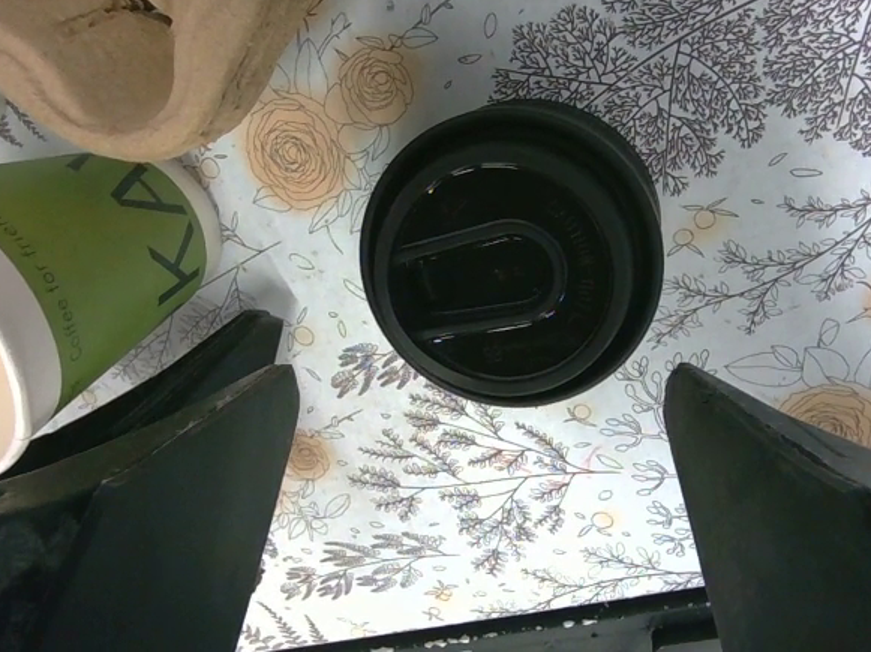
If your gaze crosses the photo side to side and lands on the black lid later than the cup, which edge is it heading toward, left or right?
right
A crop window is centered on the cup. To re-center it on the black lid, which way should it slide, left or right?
right
